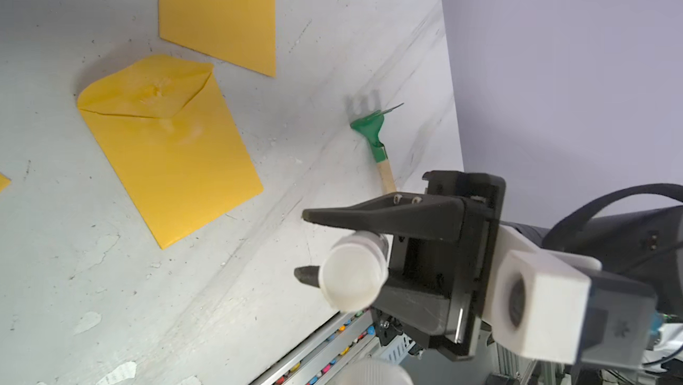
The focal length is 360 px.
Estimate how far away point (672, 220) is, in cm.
19.2
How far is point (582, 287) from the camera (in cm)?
12.3
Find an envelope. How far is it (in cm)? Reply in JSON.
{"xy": [155, 113], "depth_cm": 28.9}
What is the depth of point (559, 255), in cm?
14.8
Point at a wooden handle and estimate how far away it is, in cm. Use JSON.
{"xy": [383, 166], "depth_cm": 49.2}
